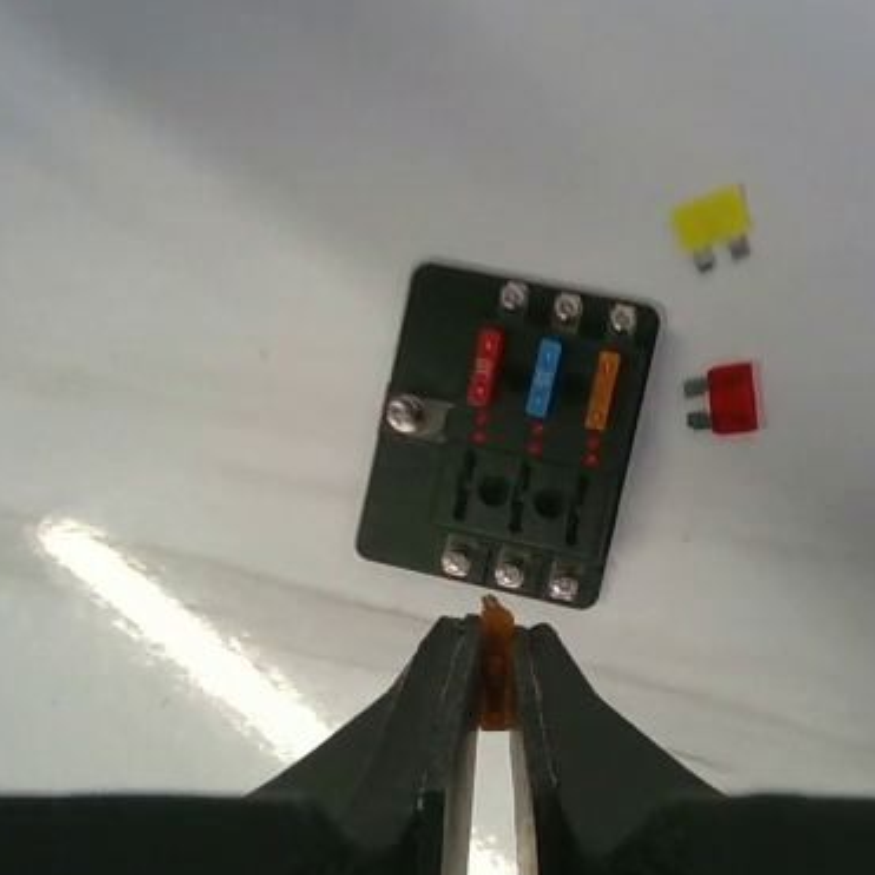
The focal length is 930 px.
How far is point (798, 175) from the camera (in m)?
0.249
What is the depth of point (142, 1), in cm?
26.9
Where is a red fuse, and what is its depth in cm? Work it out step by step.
Pixel: (732, 411)
Edges: (719, 367), (725, 435)
Size in the image = √((725 - 719)² + (435 - 367)²) = 68 px
Physical size ≈ 1.9 cm
Distance from the camera = focal length · physical size / size in the image = 930 · 1.9 / 68 = 26.0 cm
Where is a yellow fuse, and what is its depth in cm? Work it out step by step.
Pixel: (706, 222)
Edges: (681, 241), (747, 217)
Size in the image = √((747 - 681)² + (241 - 217)²) = 70 px
Physical size ≈ 1.9 cm
Distance from the camera = focal length · physical size / size in the image = 930 · 1.9 / 70 = 25.2 cm
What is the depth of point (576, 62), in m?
0.254
